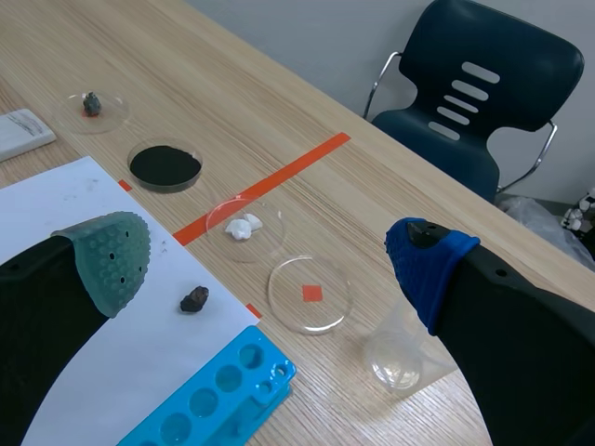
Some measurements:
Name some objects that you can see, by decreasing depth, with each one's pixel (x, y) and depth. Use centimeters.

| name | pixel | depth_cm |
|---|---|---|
| clear plastic bag | [528, 212] | 151.8 |
| dark blue chair | [476, 70] | 102.3 |
| dark brown rock | [92, 106] | 48.3 |
| clear petri dish | [70, 115] | 48.1 |
| clear petri dish | [164, 164] | 45.6 |
| black powder | [163, 164] | 45.6 |
| white cotton ball | [256, 223] | 42.4 |
| clear petri dish | [265, 242] | 42.1 |
| white cotton ball | [240, 229] | 40.8 |
| clear petri dish | [308, 294] | 39.1 |
| white paper sheet | [140, 356] | 31.7 |
| clear petri dish | [396, 362] | 30.6 |
| clear plastic beaker | [401, 353] | 29.5 |
| blue test tube rack | [224, 403] | 24.3 |

